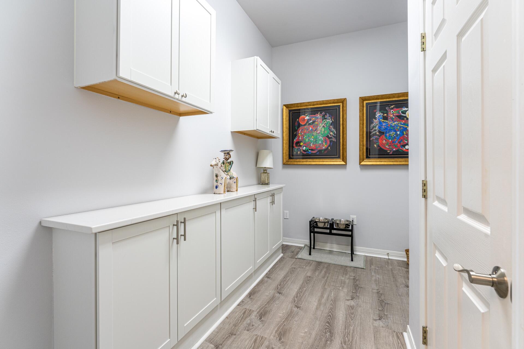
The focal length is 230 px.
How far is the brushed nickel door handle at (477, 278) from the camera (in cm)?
57.1
